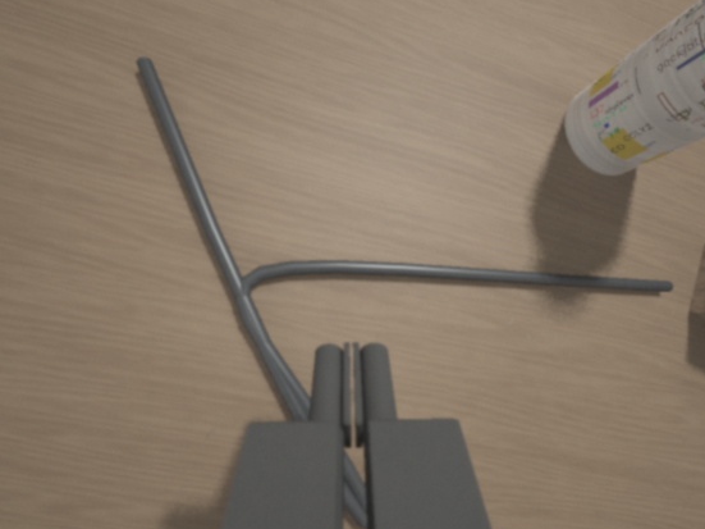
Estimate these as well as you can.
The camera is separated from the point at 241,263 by fourteen centimetres.
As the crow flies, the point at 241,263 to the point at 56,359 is eight centimetres.
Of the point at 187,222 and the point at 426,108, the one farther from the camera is the point at 426,108.
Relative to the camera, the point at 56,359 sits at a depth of twelve centimetres.
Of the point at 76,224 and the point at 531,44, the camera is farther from the point at 531,44.
